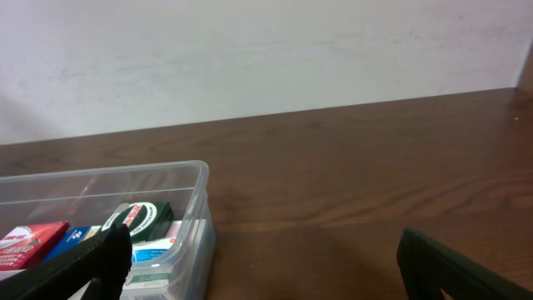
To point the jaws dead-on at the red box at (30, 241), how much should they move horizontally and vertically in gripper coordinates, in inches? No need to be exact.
10 in left / 6 in down
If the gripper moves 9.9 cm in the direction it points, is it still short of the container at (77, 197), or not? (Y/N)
Y
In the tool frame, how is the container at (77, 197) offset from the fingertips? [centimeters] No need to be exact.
22 cm left / 11 cm down / 19 cm forward
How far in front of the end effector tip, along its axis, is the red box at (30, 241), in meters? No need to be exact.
0.15 m
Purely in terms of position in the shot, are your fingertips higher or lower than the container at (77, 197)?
lower
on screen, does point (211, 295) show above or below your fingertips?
below
